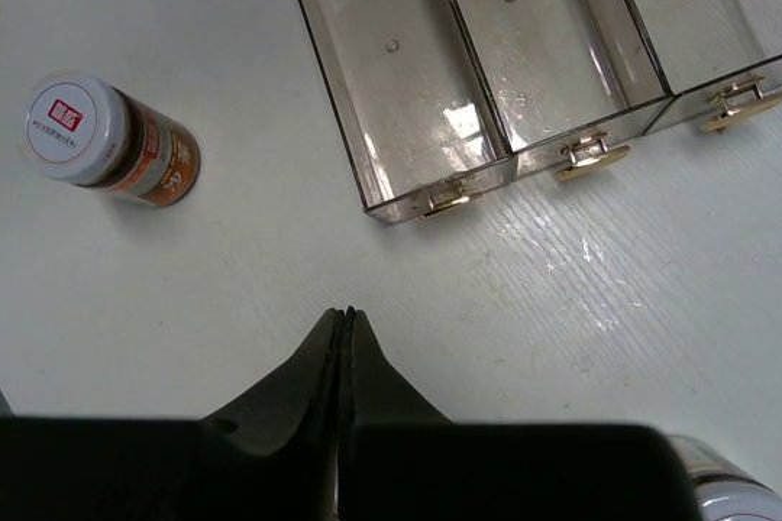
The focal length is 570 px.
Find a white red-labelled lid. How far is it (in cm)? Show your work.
Position in the image: (77, 117)
Opposite edges: (62, 179), (88, 75)
Size in the image = sqrt((88 - 62)^2 + (179 - 75)^2) = 107 px
Real size: about 5.8 cm
Distance from the camera = focal length * real size / size in the image = 570 * 5.8 / 107 = 30.9 cm
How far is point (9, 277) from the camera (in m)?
0.418
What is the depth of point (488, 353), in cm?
33.8
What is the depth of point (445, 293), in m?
0.347
